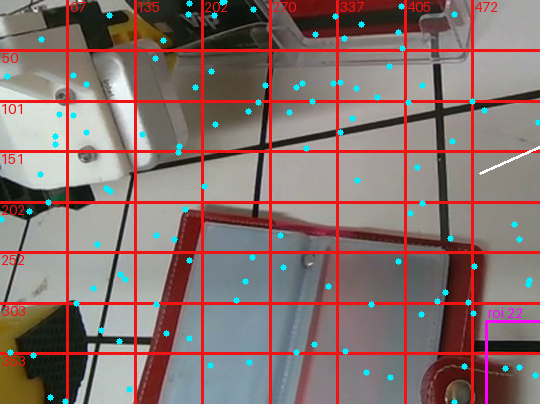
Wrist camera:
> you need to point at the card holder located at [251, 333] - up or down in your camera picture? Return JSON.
{"result": "down"}
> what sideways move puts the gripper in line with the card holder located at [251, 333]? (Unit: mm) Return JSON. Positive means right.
{"right_mm": -37}
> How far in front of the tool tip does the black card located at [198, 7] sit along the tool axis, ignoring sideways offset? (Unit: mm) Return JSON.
{"result_mm": 229}
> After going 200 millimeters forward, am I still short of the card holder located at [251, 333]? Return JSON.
{"result": false}
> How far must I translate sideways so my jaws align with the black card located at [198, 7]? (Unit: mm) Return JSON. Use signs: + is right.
{"right_mm": -75}
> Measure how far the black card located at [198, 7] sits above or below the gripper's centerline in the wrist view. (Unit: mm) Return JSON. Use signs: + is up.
{"up_mm": 3}
